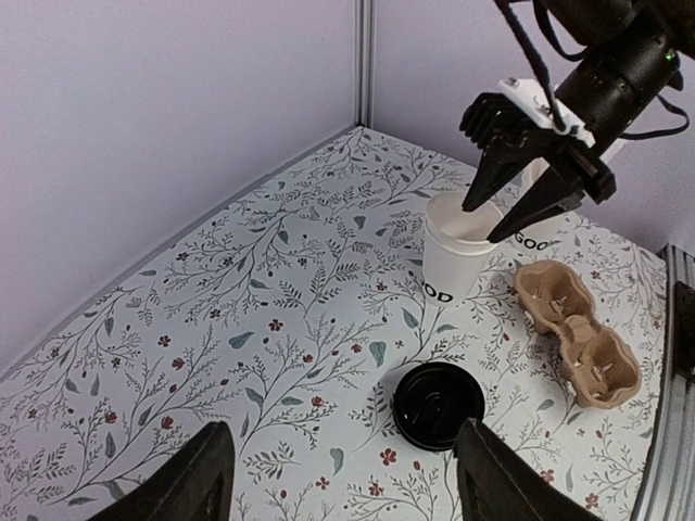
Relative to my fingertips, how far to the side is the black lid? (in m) Right 0.094m.
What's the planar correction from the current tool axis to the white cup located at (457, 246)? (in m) Right 0.112m / down 0.060m.
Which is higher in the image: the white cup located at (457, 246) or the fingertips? The white cup located at (457, 246).
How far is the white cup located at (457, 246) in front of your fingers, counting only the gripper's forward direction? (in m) ~0.266m.
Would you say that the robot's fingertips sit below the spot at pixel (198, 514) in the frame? No.
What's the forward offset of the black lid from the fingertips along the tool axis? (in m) ~0.192m.
